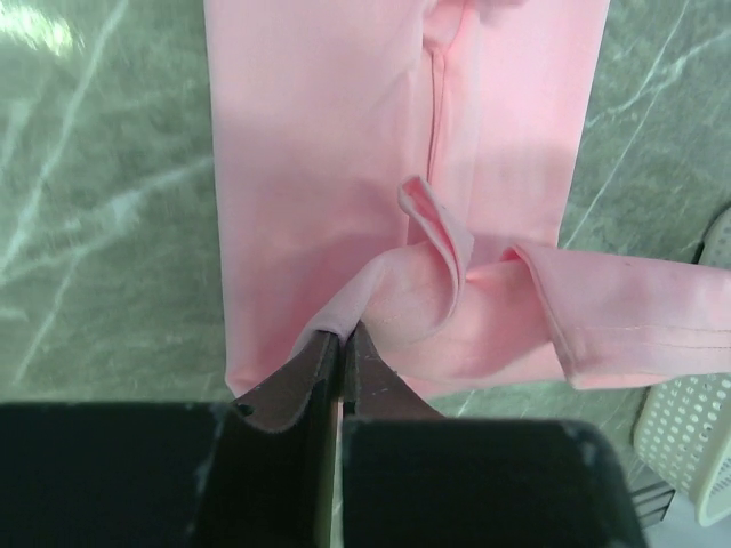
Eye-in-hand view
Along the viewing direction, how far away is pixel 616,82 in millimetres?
296 mm.
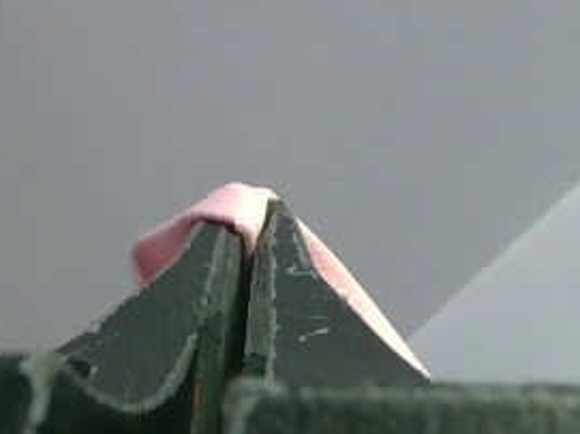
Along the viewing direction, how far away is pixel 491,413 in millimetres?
34 mm.
